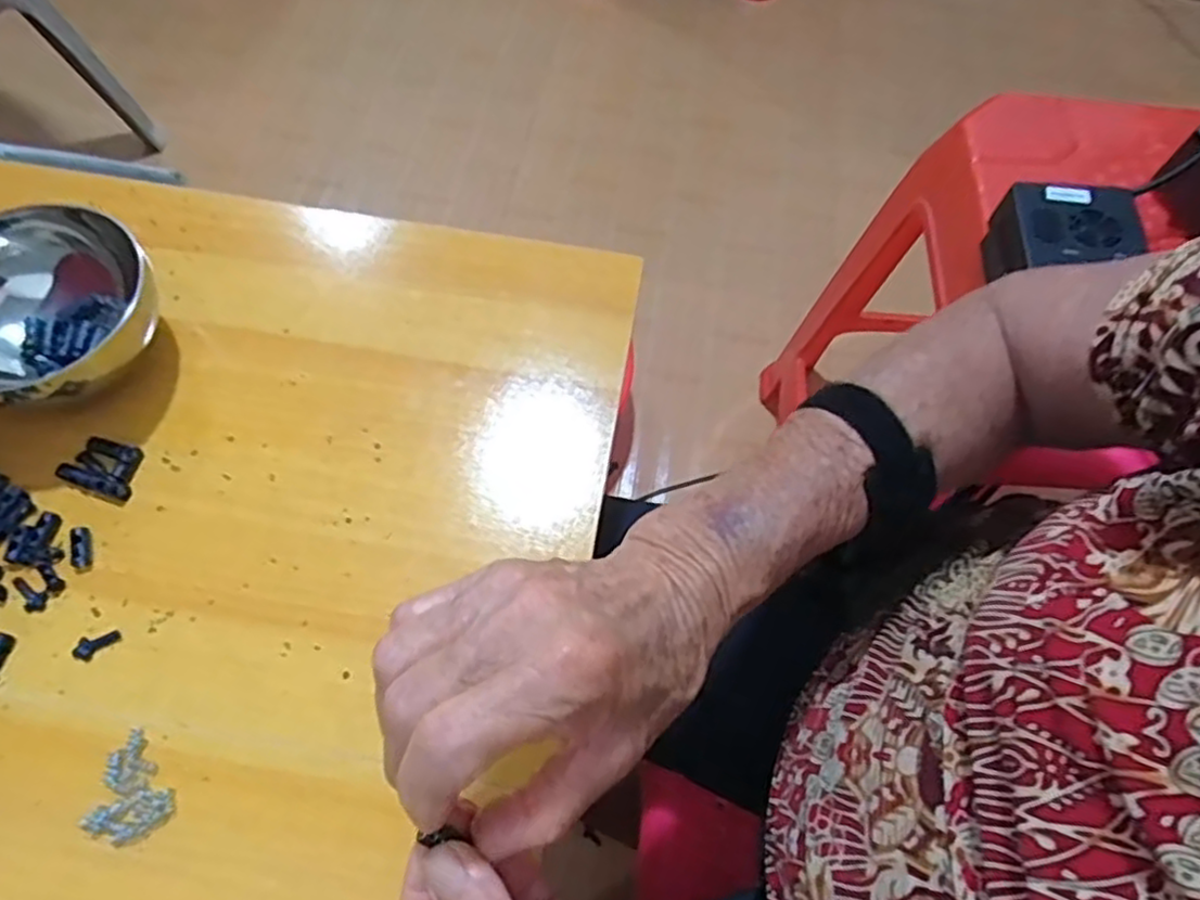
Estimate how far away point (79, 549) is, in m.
0.354
